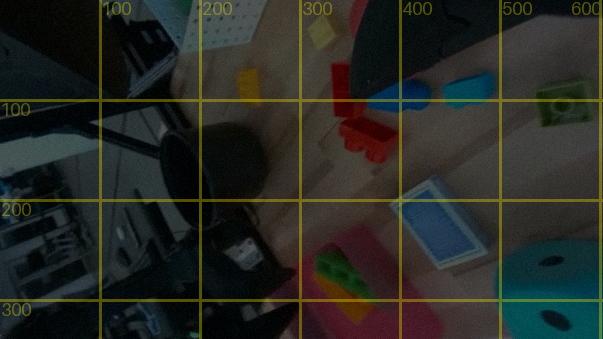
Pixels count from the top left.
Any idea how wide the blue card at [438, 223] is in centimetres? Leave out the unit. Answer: 9.2
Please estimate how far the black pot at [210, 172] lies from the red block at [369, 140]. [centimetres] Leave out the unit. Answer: 23.2
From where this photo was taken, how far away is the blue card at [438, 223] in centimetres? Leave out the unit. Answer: 36.6
